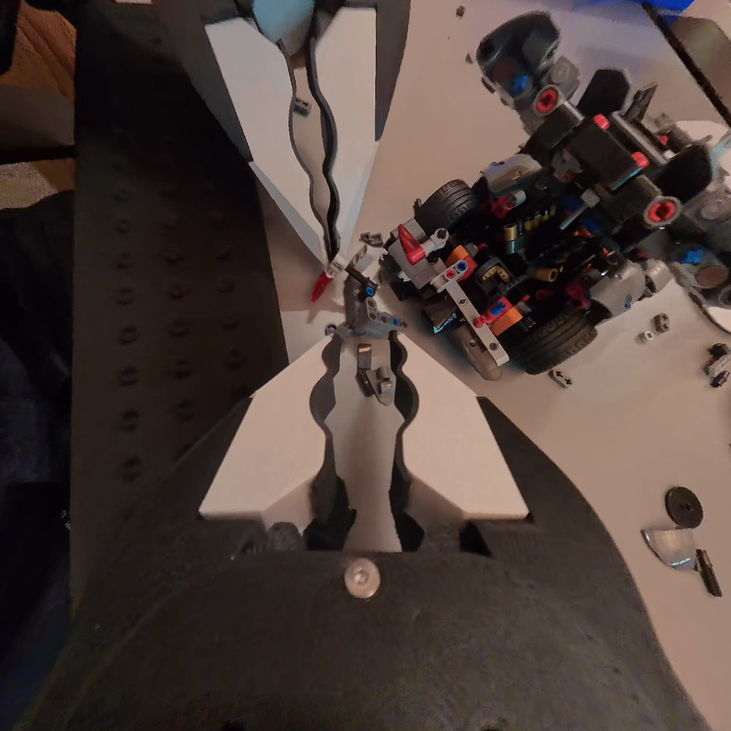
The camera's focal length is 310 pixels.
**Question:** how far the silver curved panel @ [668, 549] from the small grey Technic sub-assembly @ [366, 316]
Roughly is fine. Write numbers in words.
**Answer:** Twenty-two centimetres

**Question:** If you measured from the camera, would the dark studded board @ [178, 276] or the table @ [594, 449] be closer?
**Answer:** The dark studded board

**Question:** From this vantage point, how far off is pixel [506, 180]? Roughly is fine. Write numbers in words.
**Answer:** Eighteen centimetres

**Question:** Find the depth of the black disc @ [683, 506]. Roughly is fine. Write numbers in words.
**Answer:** Nineteen centimetres

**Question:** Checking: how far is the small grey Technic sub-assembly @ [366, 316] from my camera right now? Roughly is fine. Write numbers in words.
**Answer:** Seventeen centimetres

